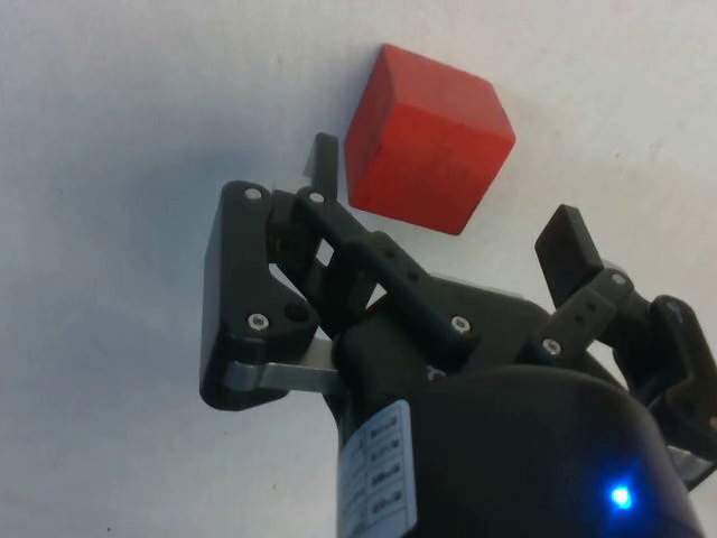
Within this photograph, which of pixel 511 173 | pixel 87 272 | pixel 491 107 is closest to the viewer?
pixel 491 107

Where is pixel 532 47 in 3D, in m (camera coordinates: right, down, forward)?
(0.071, -0.097, 0.285)

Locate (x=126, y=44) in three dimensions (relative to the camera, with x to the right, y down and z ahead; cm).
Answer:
(-9.3, -9.4, 27.2)

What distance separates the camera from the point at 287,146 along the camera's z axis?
1.007ft

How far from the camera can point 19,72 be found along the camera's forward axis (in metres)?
0.277

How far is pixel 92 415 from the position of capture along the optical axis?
0.421 metres

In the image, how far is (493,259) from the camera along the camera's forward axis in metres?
0.360

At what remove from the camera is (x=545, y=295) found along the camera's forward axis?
380 millimetres

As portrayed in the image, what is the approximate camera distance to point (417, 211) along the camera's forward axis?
0.903 ft

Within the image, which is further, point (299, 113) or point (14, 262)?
point (14, 262)

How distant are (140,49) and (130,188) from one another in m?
0.068

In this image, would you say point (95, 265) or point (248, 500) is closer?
point (95, 265)

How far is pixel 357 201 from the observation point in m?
0.271

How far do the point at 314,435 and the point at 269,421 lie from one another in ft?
0.107

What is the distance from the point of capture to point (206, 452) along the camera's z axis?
454 mm

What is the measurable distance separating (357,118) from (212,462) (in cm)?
27.5

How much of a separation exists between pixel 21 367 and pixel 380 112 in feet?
0.862

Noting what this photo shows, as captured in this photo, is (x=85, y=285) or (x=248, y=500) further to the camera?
(x=248, y=500)

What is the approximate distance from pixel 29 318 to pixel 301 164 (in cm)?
17.4

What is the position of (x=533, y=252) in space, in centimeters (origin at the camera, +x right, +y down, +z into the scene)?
(9.1, -1.5, 35.8)

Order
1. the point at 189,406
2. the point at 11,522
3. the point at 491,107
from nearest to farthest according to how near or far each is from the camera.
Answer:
the point at 491,107 → the point at 189,406 → the point at 11,522

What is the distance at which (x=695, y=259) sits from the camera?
37.1 cm

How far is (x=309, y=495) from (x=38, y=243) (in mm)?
268
